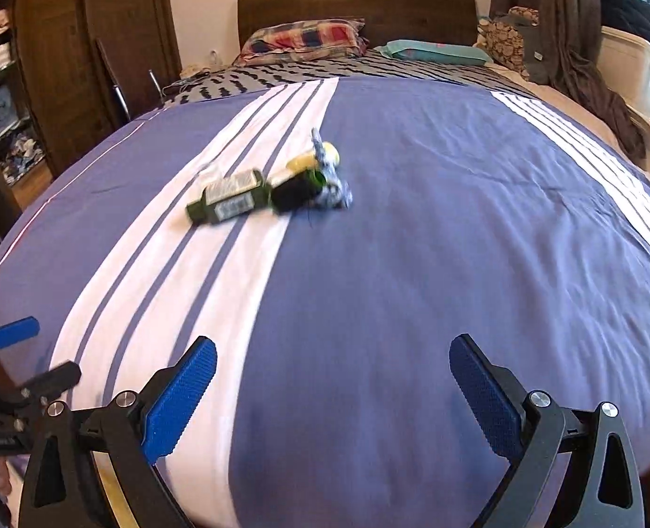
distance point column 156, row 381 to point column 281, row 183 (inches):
8.0
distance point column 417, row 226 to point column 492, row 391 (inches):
6.7
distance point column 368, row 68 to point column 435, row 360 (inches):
41.4
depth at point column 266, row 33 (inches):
45.5
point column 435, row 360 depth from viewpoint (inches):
5.7
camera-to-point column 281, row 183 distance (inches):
9.7
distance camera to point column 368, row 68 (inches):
34.2
